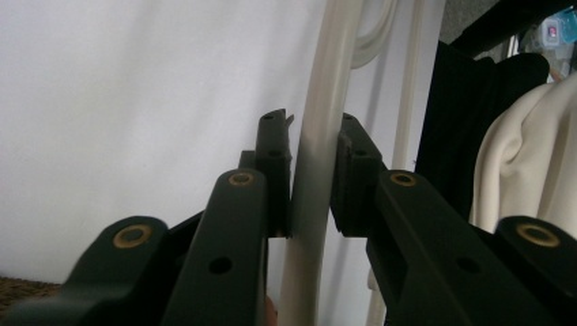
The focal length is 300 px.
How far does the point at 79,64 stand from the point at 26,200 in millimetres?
95

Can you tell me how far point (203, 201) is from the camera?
0.21 metres

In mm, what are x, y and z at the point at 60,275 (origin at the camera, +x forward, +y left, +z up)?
(188, 146, -72)

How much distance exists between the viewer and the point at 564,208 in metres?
0.26

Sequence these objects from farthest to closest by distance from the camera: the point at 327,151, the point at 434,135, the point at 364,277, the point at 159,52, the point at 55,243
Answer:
the point at 434,135, the point at 364,277, the point at 159,52, the point at 55,243, the point at 327,151

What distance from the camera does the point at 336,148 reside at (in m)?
0.10

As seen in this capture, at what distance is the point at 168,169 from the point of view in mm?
210

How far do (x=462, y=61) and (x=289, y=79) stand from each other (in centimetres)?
26.6

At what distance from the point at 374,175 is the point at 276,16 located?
201 mm

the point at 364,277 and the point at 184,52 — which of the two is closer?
the point at 184,52

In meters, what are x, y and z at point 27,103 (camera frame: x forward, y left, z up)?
(0.190, 0.168, 0.038)

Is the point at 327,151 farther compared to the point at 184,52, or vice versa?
the point at 184,52

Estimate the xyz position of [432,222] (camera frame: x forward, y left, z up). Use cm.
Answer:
(6.4, -3.2, -1.3)

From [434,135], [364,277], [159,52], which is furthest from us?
[434,135]

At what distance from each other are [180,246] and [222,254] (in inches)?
0.79

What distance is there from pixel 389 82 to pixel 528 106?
0.18m

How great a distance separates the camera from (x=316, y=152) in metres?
0.09

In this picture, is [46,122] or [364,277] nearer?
[46,122]

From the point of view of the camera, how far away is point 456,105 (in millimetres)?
355

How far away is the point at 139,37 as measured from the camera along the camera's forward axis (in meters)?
0.21

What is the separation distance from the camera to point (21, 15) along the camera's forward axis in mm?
192

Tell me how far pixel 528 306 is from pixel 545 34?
1318mm

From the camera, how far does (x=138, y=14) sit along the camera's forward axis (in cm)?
21.1
